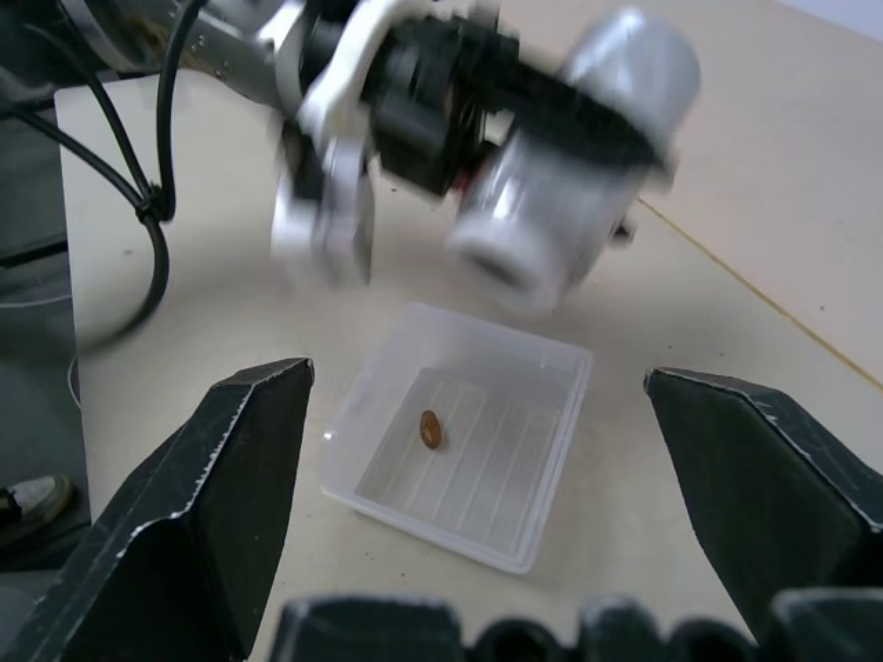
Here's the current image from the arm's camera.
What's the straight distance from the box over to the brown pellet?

Roughly 3.0 inches.

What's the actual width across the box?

Roughly 4.6 inches.

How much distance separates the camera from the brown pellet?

Roughly 10.8 inches.

